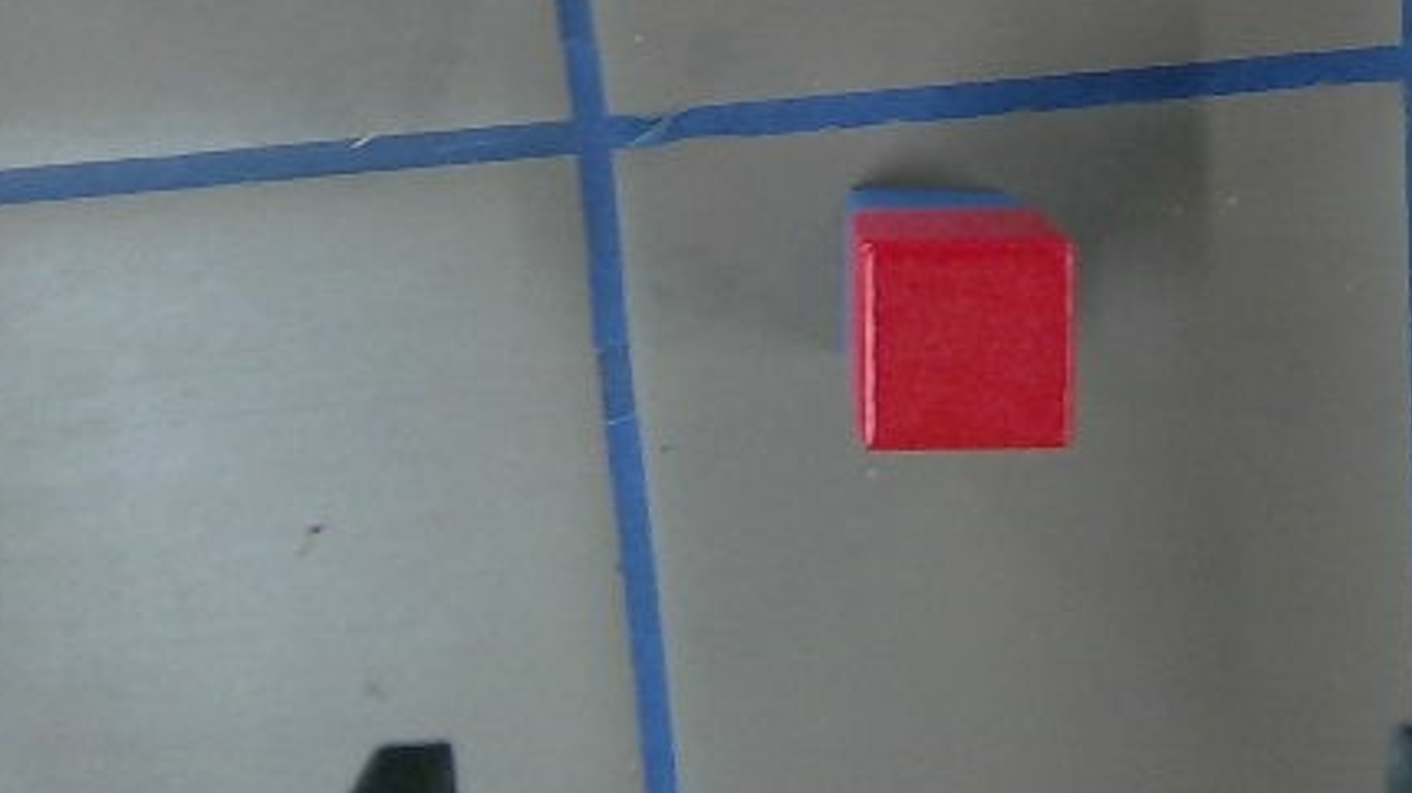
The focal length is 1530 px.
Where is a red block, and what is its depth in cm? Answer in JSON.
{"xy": [966, 291], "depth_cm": 34.4}
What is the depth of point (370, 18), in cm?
42.9
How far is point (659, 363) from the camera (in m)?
0.447
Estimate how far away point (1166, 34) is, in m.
0.434
